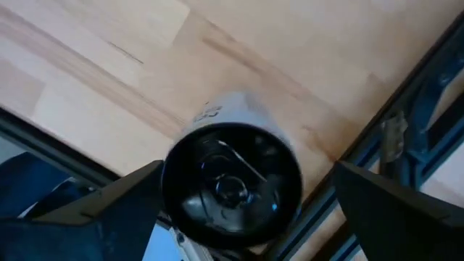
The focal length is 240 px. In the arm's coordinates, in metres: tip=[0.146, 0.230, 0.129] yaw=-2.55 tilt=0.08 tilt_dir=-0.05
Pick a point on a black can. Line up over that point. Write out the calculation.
Black can: at (232, 181)
Spot straight below the gripper: (255, 170)
Gap right in the picture ≈ -0.009 m
Gap up in the picture ≈ 0.004 m
Picture right, in the arm's axes = (cos(yaw), sin(yaw)) = (cos(-2.55), sin(-2.55)) = (-0.830, -0.558)
Picture up, in the arm's axes = (-sin(yaw), cos(yaw)) = (0.558, -0.830)
Move = gap right · picture right + gap up · picture up = -0.009 · (-0.830, -0.558) + 0.004 · (0.558, -0.830) = (0.010, 0.002) m
Target = tip + move = (0.146, 0.230) + (0.010, 0.002) = (0.156, 0.232) m
Length of the move = √(0.010² + 0.002²) = 0.010 m
Already lined up (within 0.02 m)? 0.010 < 0.02, so yes
